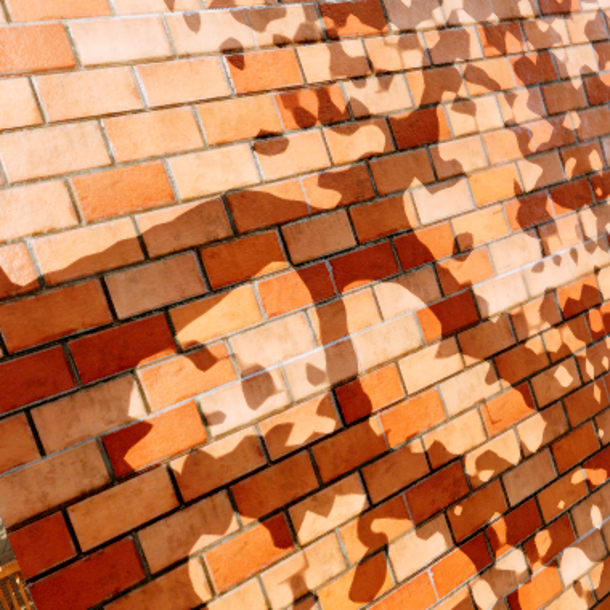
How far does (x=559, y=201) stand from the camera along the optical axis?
2.01 m

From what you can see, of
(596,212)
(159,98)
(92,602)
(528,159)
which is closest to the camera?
(92,602)

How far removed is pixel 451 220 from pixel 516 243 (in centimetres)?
29

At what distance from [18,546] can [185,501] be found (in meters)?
0.38

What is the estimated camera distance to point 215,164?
1.42 metres

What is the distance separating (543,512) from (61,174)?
1.86m

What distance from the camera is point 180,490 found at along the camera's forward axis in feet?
4.20

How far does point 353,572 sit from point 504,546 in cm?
58

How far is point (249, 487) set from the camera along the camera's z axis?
1357 millimetres

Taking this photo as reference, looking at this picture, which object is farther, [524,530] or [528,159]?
[528,159]

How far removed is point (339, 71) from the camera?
64.3 inches

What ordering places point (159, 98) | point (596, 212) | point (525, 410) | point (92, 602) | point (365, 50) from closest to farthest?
point (92, 602)
point (159, 98)
point (365, 50)
point (525, 410)
point (596, 212)

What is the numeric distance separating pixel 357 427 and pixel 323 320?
0.34 meters

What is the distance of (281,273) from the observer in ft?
4.82

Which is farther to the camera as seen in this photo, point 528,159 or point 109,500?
point 528,159

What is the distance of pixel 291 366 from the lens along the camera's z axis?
145 cm

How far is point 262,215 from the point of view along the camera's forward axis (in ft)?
4.80

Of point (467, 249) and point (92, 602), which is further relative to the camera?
point (467, 249)

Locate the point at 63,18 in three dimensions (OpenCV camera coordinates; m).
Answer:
(-0.61, -0.71, 1.29)

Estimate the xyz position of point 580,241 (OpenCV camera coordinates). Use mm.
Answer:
(1057, -238, 2035)

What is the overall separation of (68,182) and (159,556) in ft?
3.11

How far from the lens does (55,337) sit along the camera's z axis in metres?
1.20

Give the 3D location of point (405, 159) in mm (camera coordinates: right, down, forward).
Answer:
(322, -468, 1708)
